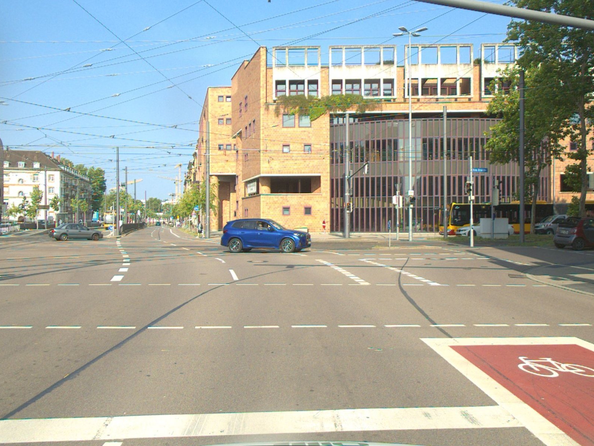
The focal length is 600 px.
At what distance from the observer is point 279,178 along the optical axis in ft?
233

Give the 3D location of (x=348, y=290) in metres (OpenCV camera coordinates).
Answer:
(1.14, 1.45, 13.45)

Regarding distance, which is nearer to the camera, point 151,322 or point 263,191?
point 151,322

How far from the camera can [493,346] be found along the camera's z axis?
7.51m

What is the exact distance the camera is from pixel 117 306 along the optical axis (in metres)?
10.6

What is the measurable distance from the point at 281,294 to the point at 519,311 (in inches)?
184

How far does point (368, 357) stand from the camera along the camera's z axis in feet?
22.6

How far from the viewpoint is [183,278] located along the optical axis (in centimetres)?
1595

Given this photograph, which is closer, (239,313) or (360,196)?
(239,313)

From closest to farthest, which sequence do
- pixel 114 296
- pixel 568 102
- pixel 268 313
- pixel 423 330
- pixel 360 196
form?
pixel 423 330 → pixel 268 313 → pixel 114 296 → pixel 568 102 → pixel 360 196

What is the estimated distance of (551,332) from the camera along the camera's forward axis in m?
8.58

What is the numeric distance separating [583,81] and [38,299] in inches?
1207

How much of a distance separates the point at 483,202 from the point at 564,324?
148ft

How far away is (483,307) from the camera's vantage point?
1105 centimetres

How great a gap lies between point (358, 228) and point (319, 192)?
247 inches

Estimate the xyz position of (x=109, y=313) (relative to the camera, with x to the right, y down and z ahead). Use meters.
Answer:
(-3.08, 1.41, 9.81)

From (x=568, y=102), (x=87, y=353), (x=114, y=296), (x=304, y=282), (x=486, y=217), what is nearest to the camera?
(x=87, y=353)

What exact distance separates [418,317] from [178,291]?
18.4 feet

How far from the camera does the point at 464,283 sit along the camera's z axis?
15542 millimetres

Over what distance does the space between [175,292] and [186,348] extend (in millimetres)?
5779

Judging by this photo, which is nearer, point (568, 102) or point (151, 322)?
point (151, 322)

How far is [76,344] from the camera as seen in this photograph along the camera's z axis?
7.30 metres

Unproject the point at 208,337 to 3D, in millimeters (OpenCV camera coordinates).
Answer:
(-1162, 1425, 7810)
